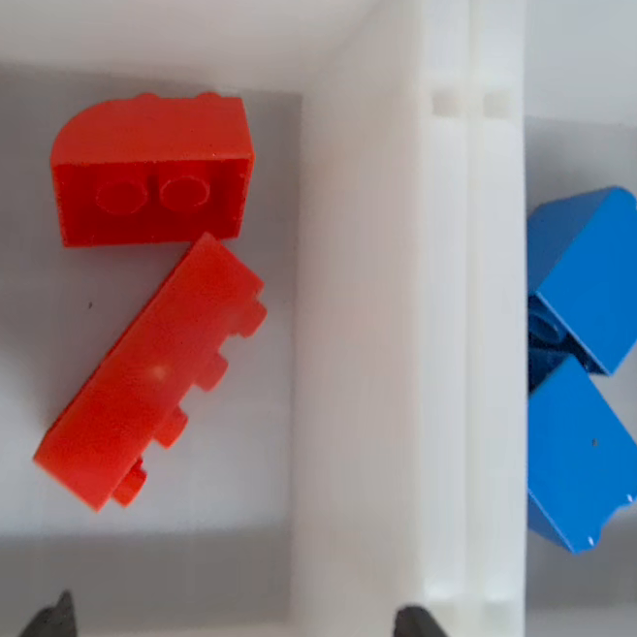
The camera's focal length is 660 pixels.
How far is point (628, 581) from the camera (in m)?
0.21
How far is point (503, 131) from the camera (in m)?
0.12
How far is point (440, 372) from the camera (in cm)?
11.9
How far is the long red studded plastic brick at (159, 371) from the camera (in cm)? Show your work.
Physical size ≈ 6.3 cm
Opposite edges: (71, 490), (241, 262)
Size in the image = √((241 − 71)² + (490 − 262)²) = 284 px
Depth = focal length × physical size ÷ size in the image = 660 × 6.3 ÷ 284 = 14.6 cm
